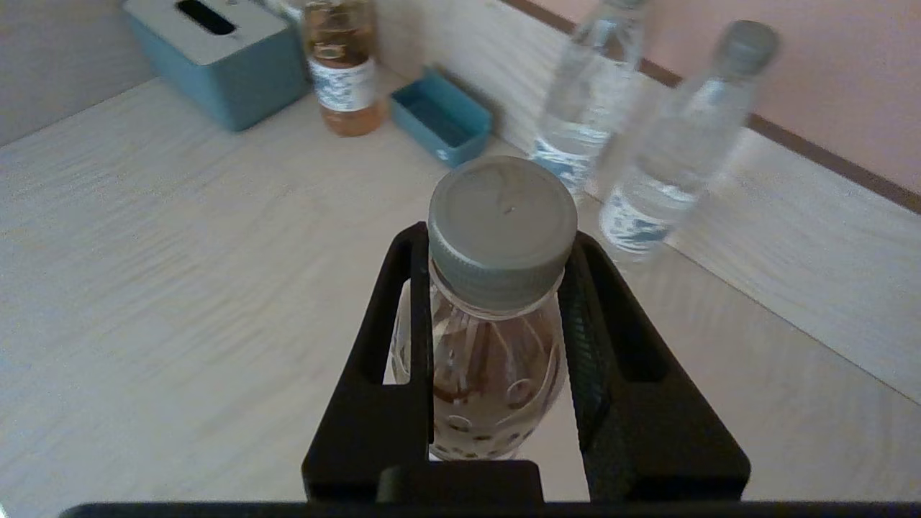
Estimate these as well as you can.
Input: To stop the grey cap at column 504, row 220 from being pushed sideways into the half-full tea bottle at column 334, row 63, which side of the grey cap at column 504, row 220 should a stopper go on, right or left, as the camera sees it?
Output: left
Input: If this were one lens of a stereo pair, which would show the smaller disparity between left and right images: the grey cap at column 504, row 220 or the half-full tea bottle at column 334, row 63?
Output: the half-full tea bottle
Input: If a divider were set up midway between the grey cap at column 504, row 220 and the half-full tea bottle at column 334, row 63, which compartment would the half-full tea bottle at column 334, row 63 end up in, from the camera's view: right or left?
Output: left
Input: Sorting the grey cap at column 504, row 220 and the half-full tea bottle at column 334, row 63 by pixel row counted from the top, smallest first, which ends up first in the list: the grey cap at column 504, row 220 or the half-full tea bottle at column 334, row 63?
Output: the half-full tea bottle
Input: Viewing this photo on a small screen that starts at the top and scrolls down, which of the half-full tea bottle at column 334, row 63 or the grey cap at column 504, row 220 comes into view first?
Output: the half-full tea bottle
